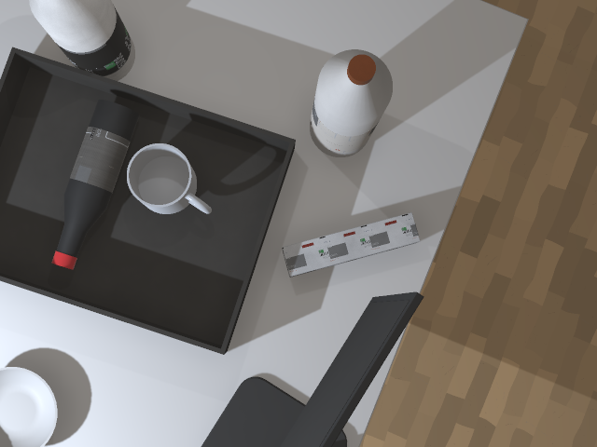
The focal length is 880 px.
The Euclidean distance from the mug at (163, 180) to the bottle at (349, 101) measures 0.35 meters.
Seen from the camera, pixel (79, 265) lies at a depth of 1.23 meters.
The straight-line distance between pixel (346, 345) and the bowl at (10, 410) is 0.49 meters.
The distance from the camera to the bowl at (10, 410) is 1.20 meters.
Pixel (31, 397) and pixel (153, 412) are 0.17 meters apart.
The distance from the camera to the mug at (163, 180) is 1.24 meters.
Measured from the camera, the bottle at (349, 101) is 1.00 meters away.
